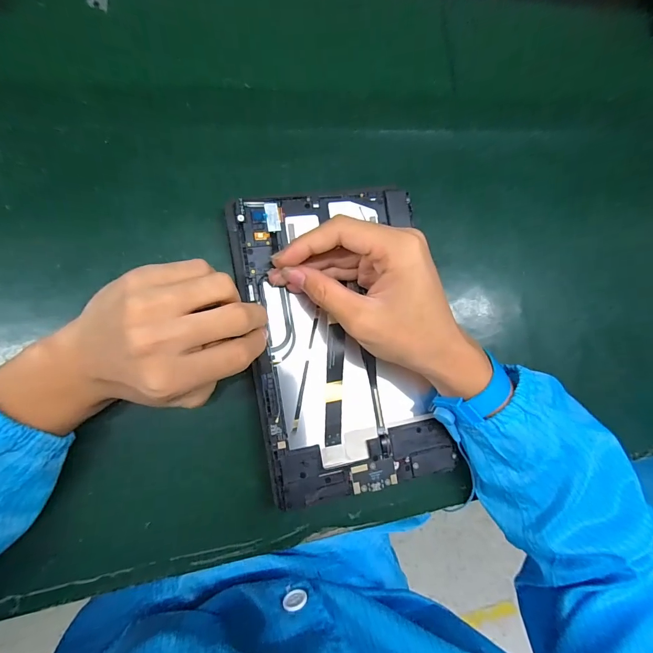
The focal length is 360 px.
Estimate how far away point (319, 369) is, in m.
0.290
